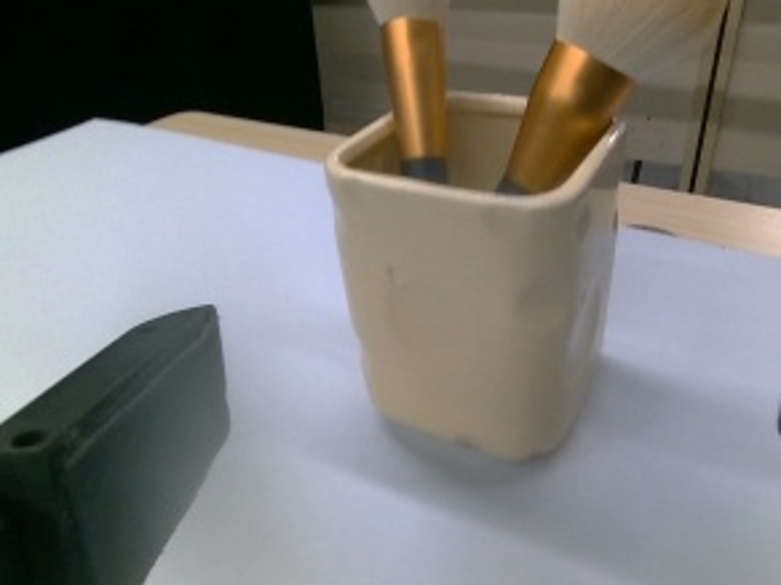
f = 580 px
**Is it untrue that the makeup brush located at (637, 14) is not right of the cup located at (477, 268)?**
Yes

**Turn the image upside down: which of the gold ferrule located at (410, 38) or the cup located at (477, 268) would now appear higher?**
The cup

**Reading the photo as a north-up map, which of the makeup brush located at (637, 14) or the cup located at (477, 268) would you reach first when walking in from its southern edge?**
The cup

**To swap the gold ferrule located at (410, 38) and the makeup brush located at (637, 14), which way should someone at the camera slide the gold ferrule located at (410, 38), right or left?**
Right

